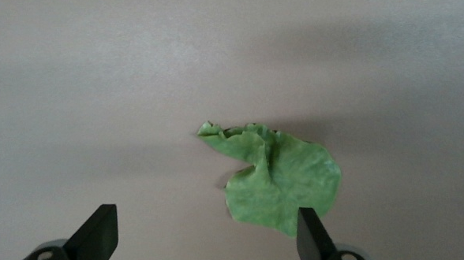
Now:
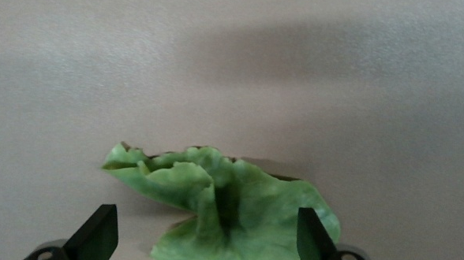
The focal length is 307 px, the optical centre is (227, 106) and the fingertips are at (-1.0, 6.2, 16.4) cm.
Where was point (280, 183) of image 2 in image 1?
[304, 144]
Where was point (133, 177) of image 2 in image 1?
[216, 141]
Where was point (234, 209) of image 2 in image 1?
[276, 159]
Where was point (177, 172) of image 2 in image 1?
[244, 137]
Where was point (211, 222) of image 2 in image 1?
[262, 168]
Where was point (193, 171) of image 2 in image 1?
[253, 136]
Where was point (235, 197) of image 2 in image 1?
[276, 152]
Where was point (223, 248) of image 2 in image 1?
[269, 184]
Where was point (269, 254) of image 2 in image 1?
[297, 189]
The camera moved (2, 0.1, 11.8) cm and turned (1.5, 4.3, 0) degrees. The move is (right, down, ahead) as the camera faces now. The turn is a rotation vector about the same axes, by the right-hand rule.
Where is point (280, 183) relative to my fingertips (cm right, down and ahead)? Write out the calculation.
Same point in image 1: (304, 144)
Lens distortion: small
Without the rotation = (304, 144) rotated by (-1.5, -4.3, 0) degrees = (280, 152)
Shift in y = 152 - 183 = -31 px
Pixels from centre = 152 - 106 = 46 px
Depth = (focal length · move down - pixels from centre · move ahead) / shift = (307 · 0.1 - 46 · 11.8) / (-31) = (30.7 - 542.8) / (-31) = -512.1 / (-31) = 16.5 cm
Right of the camera = (x - centre x) · depth / focal length = (280 - 227) · 16.5 / 307 = 2.8 cm
Down from the camera = (y - centre y) · depth / focal length = (183 - 106) · 16.5 / 307 = 4.1 cm
From the fingertips = (right, down, depth) - fingertips = (2.8, 4.1, 16.5) - (-1.0, 6.2, 16.4) = (3.8, -2.1, 0.1) cm
Is that point where the fingertips would close? no
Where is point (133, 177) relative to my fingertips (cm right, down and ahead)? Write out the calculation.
Same point in image 1: (216, 141)
Lens distortion: small
Without the rotation = (216, 141) rotated by (-1.5, -4.3, 0) degrees = (193, 149)
Shift in x = 193 - 133 = 60 px
Pixels from centre = 193 - 227 = -34 px
Depth = (focal length · move right - pixels from centre · move ahead) / shift = (307 · 2 - (-34) · 11.8) / 60 = (614 - (-401.2)) / 60 = 1015.2 / 60 = 16.9 cm
Right of the camera = (x - centre x) · depth / focal length = (133 - 227) · 16.9 / 307 = -5.2 cm
Down from the camera = (y - centre y) · depth / focal length = (177 - 106) · 16.9 / 307 = 3.9 cm
From the fingertips = (right, down, depth) - fingertips = (-5.2, 3.9, 16.9) - (-1.0, 6.2, 16.4) = (-4.2, -2.3, 0.5) cm
Is that point where the fingertips would close? no
